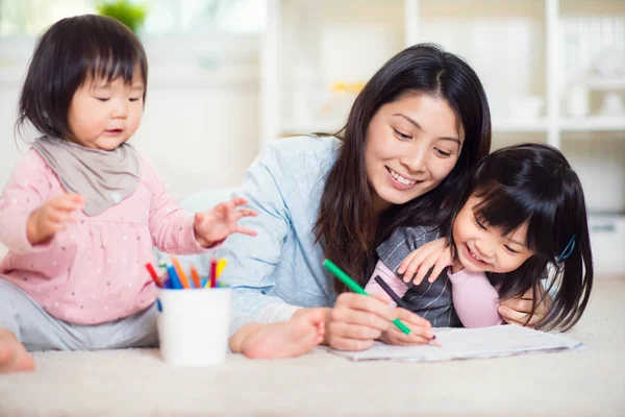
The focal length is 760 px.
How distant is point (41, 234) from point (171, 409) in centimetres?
30

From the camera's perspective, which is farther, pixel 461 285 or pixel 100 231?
pixel 461 285

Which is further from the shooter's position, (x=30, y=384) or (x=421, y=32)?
(x=421, y=32)

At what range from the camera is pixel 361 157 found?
1.40m

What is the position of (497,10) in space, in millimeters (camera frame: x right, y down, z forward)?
(804, -858, 3312)

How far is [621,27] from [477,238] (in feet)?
7.89

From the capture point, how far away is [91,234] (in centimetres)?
110

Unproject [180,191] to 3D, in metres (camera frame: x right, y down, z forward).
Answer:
(-0.58, -0.08, 3.34)

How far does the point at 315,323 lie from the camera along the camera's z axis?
1056 mm

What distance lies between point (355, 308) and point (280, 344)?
0.12 meters

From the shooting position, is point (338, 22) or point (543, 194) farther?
point (338, 22)

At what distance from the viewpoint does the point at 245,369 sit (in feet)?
3.23

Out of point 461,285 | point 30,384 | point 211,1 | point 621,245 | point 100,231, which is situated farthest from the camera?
point 211,1

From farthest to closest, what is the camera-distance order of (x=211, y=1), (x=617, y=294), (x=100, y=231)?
1. (x=211, y=1)
2. (x=617, y=294)
3. (x=100, y=231)

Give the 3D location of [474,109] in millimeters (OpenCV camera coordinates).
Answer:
(295, -179, 1387)

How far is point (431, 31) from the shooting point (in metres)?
3.35

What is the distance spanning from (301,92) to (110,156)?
2.04m

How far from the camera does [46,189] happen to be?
3.52 ft

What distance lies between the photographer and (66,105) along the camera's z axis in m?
1.08

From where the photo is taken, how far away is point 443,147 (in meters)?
1.35

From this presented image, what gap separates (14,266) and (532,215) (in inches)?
32.2

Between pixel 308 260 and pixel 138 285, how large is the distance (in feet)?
1.46

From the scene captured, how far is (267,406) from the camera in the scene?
0.81 meters
